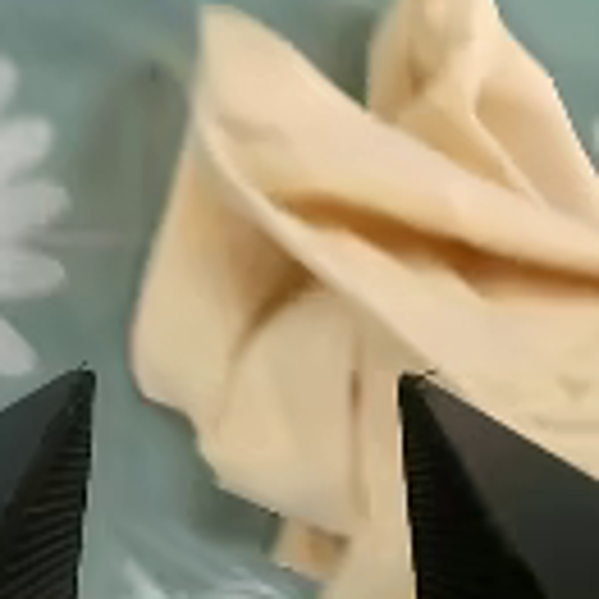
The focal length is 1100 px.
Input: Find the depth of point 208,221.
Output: 30.2 cm
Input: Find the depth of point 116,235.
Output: 30.3 cm
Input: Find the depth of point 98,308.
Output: 30.2 cm
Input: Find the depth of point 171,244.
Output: 30.1 cm
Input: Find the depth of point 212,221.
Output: 30.2 cm
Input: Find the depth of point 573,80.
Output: 40.8 cm
